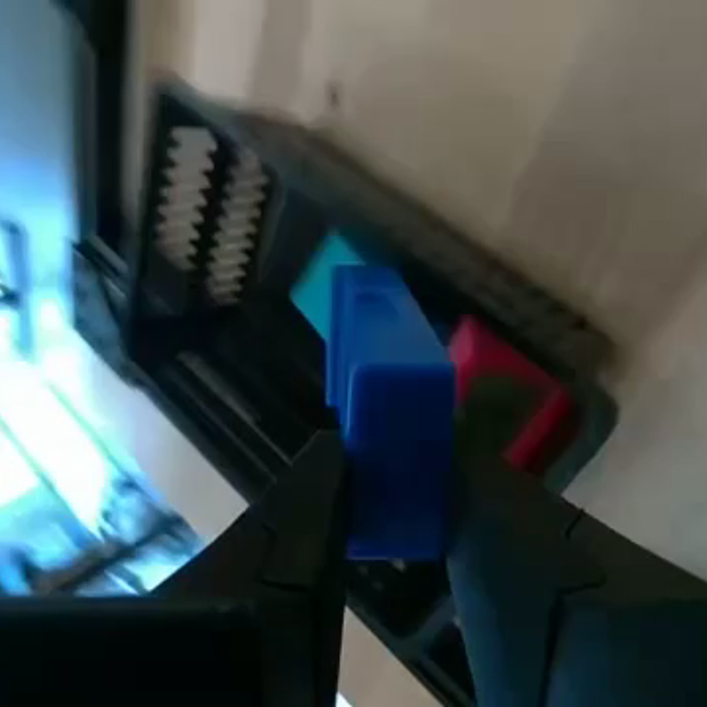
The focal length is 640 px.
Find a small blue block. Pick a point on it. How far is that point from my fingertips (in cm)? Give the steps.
Where the fingertips would meet: pixel (386, 470), depth: about 11.0 cm
Small blue block: pixel (391, 372), depth: about 9.3 cm
Forward = object depth - fingertip depth = 9.3 - 11.0 = -1.7 cm
Right of the fingertips: about -0.1 cm
Down from the fingertips: about -1.7 cm
Distance = sqrt(forward^2 + right^2 + down^2) = sqrt((-1.7)^2 + (-0.1)^2 + (-1.7)^2) = 2.4 cm
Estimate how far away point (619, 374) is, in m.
0.176
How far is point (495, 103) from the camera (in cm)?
17.3
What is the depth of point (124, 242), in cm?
33.5
